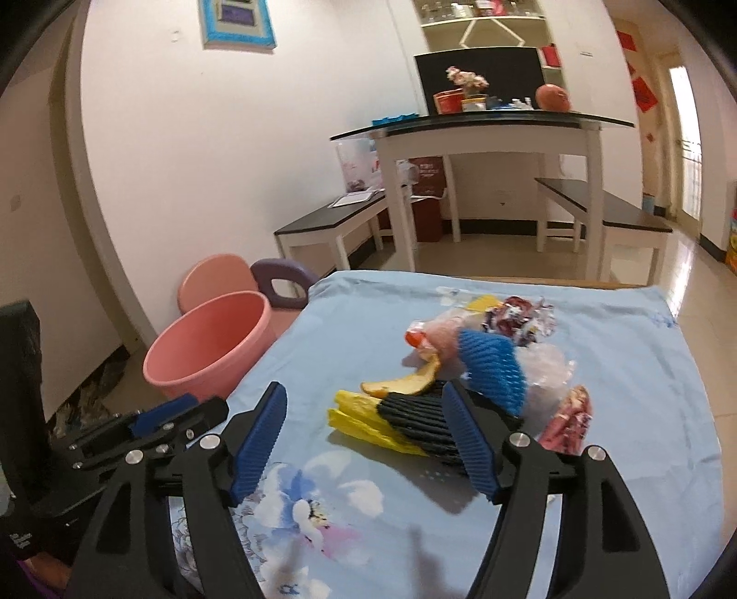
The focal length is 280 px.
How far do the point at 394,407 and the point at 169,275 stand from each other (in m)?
0.86

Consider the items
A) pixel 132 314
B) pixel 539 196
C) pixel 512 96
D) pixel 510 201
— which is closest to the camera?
pixel 132 314

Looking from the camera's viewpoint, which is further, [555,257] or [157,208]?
[555,257]

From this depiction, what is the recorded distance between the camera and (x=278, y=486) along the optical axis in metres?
0.19

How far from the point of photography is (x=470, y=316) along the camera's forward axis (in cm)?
24.7

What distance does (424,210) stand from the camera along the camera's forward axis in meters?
1.78

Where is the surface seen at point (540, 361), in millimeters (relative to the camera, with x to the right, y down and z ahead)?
(127, 35, 178)

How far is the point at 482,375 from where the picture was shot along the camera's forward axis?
0.18 meters

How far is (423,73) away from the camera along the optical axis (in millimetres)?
1152

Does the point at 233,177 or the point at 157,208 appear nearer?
the point at 157,208

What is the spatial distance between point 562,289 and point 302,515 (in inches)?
14.98

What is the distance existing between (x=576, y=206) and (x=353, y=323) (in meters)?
0.96

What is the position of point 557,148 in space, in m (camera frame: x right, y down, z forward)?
(0.489, -0.423, 0.514)

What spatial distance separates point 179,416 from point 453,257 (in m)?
1.66

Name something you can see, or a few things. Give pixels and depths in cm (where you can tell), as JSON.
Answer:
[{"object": "yellow bag", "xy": [364, 422], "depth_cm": 21.2}, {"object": "black mesh", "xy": [422, 422]}]

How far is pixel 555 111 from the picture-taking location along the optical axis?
0.37 metres

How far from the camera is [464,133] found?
0.60 m

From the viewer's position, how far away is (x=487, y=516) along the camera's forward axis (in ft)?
0.46
